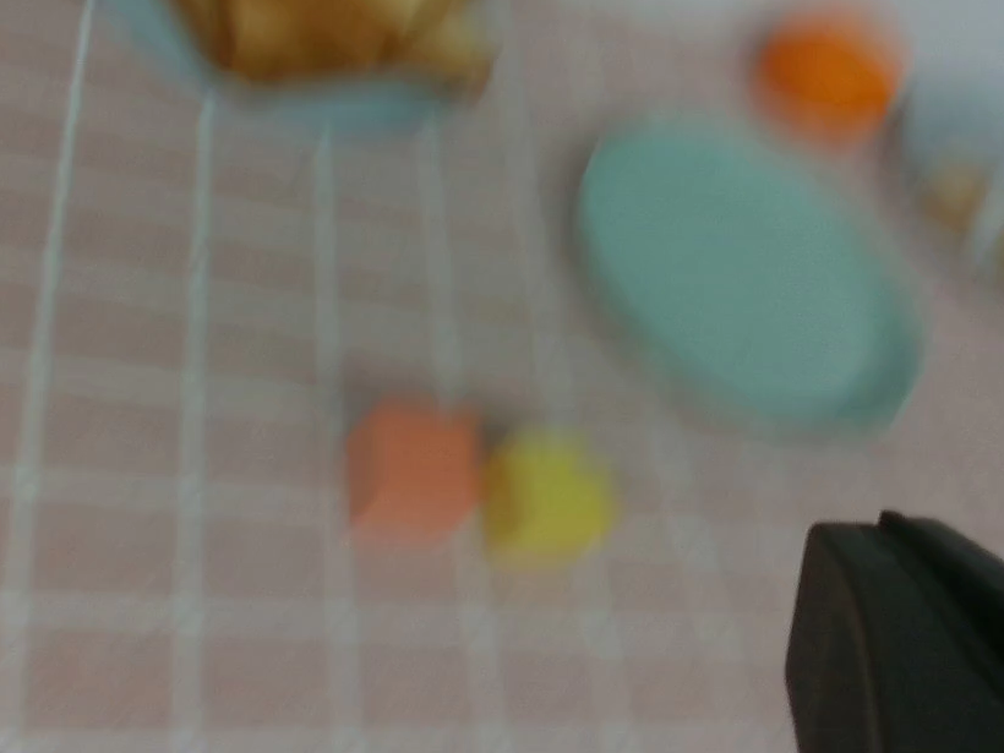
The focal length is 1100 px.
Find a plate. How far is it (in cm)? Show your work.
Pixel: (747, 284)
Edge pixels: (587, 171), (910, 389)
Size in the image = √((910 - 587)² + (389 - 171)²) = 390 px
True size ≈ 18.7 cm
Distance from the camera = focal length · true size / size in the image = 1100 · 18.7 / 390 = 52.7 cm
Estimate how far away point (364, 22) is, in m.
0.43
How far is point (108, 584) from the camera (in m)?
0.32
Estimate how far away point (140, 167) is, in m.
0.40
